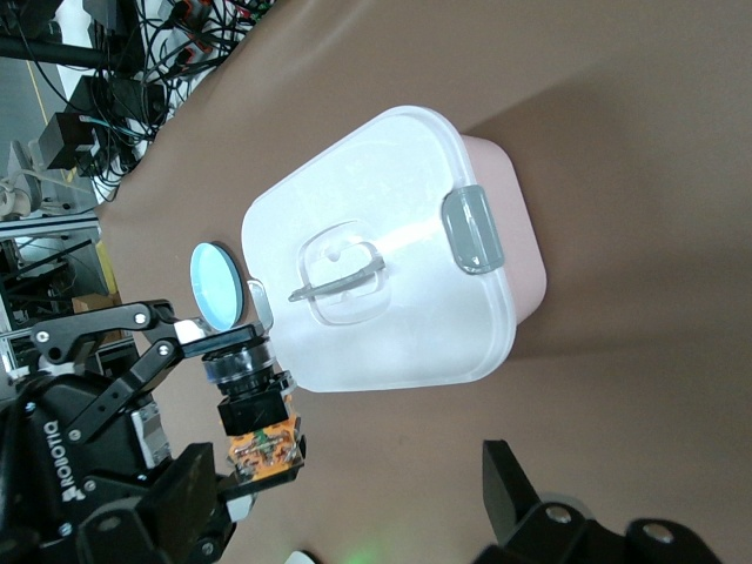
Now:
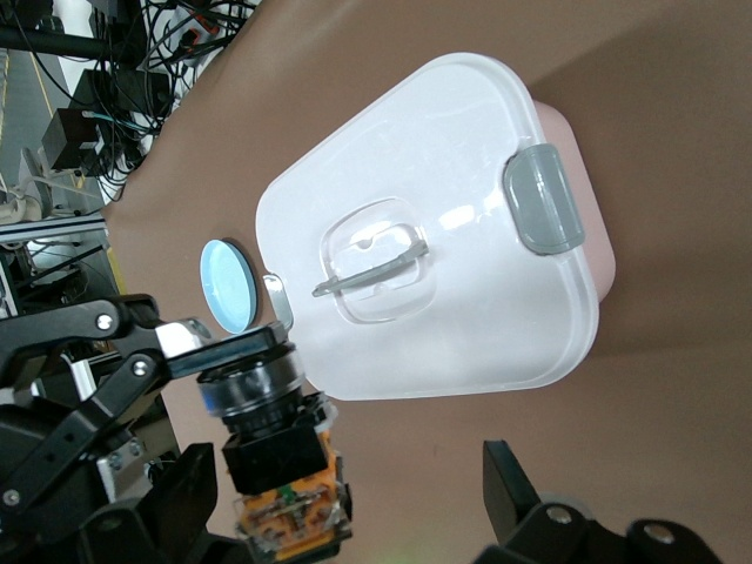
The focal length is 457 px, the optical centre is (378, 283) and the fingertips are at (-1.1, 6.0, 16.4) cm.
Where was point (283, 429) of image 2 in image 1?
[259, 392]
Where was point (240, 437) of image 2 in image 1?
[230, 398]
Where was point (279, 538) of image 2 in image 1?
[254, 466]
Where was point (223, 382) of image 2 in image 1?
[220, 360]
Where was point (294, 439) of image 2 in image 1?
[266, 399]
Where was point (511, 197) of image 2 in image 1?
[448, 227]
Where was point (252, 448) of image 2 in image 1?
[238, 404]
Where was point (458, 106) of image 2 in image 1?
[408, 150]
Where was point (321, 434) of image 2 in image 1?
[285, 396]
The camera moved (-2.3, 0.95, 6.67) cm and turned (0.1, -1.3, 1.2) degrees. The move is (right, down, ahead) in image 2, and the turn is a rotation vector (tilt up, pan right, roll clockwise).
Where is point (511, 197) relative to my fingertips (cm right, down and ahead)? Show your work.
Same point in image 1: (448, 227)
Lens distortion: small
Corrected for the turn = (448, 227) rotated by (-0.1, 1.3, -1.2) degrees = (457, 226)
Shift in x = 457 - 511 = -54 px
Pixels from centre = 457 - 378 = 79 px
Depth = (focal length * move right - pixels from centre * move ahead) / shift = (457 * (-2.3) - 79 * 6.67) / (-54) = (-1051.1 - 526.93) / (-54) = -1578.03 / (-54) = 29.2 cm
Right of the camera = (x - centre x) * depth / focal length = (511 - 378) * 29.2 / 457 = 8.5 cm
Down from the camera = (y - centre y) * depth / focal length = (197 - 283) * 29.2 / 457 = -5.5 cm
From the fingertips = (right, down, depth) - fingertips = (8.5, -5.5, 29.2) - (-1.1, 6.0, 16.4) = (9.6, -11.5, 12.8) cm
Between the fingers? no
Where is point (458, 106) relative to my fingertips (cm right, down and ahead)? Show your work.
Same point in image 1: (408, 150)
Lens distortion: small
Corrected for the turn = (408, 150) rotated by (-0.1, 1.3, -1.2) degrees = (416, 150)
Shift in y = 150 - 106 = 44 px
Pixels from centre = 150 - 283 = -133 px
Depth = (focal length * move down - pixels from centre * move ahead) / shift = (457 * 0.95 - (-133) * 6.67) / 44 = (434.15 - (-887.11)) / 44 = 1321.26 / 44 = 30.0 cm
Right of the camera ~ 5.3 cm
Down from the camera ~ -11.8 cm
From the fingertips = (right, down, depth) - fingertips = (5.3, -11.8, 30.0) - (-1.1, 6.0, 16.4) = (6.4, -17.8, 13.6) cm
Between the fingers? no
